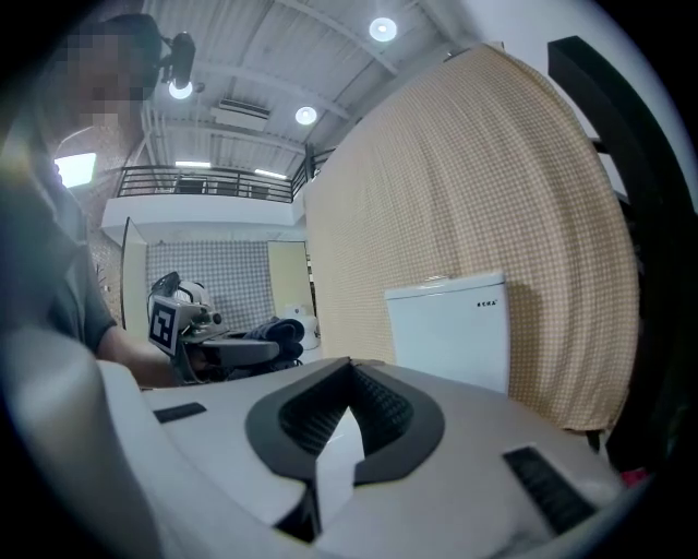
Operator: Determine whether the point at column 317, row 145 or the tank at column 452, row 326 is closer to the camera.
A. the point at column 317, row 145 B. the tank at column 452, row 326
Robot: B. the tank at column 452, row 326
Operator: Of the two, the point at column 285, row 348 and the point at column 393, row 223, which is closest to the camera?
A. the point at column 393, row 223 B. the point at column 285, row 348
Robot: B. the point at column 285, row 348
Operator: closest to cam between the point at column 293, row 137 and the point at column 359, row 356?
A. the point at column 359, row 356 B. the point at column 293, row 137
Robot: A. the point at column 359, row 356
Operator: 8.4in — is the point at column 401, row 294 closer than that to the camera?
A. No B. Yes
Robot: A. No
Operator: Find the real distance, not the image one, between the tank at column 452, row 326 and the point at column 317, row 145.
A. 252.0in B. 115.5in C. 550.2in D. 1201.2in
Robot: A. 252.0in
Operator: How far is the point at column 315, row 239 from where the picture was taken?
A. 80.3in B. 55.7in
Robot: B. 55.7in
